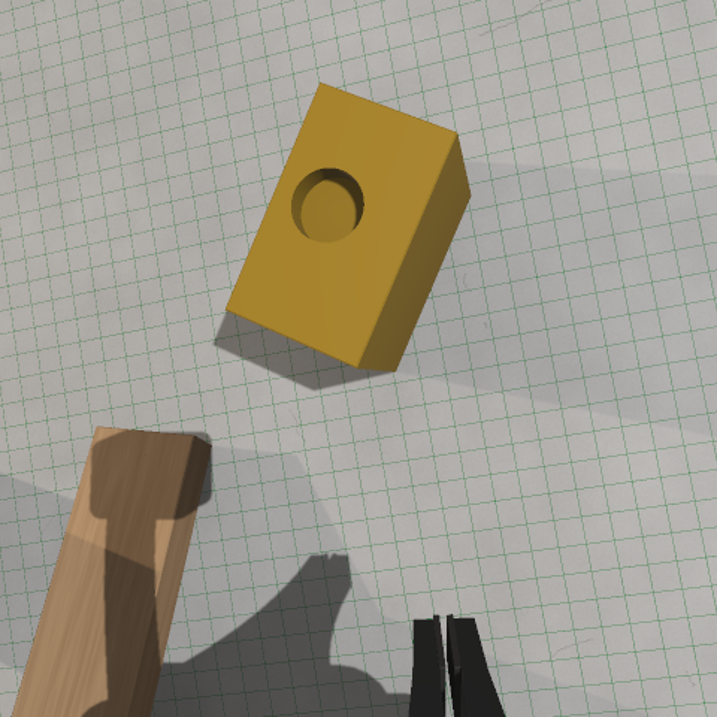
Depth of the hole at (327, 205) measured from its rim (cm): 1.0
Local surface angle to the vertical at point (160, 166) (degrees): 90
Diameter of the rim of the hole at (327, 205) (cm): 2.3
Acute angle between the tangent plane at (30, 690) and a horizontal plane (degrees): 19
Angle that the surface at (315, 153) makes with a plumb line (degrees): 90
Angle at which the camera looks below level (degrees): 76
